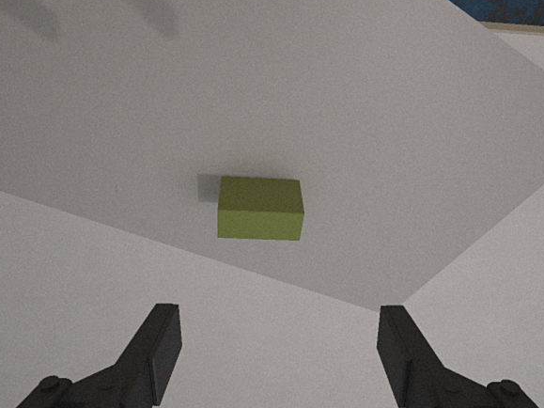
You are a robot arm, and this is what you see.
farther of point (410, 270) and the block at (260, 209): point (410, 270)
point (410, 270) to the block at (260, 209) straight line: 10.1 inches
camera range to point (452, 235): 18.6 inches
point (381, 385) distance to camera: 28.5 inches
